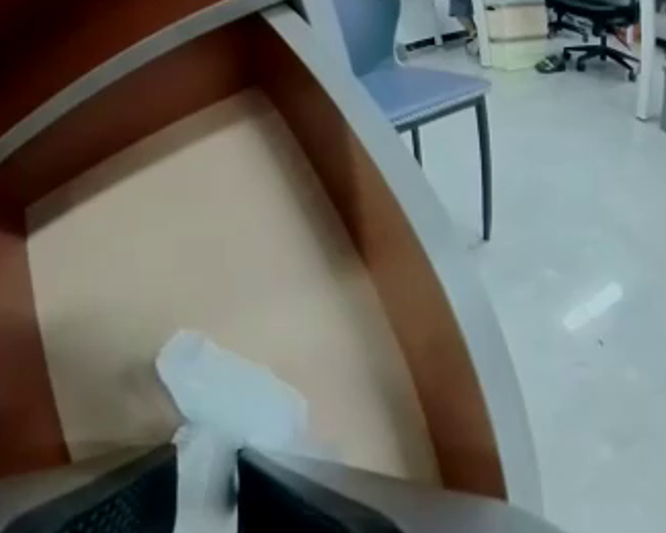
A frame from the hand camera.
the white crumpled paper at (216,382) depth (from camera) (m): 0.111
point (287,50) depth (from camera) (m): 0.106
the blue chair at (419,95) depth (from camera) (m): 0.712
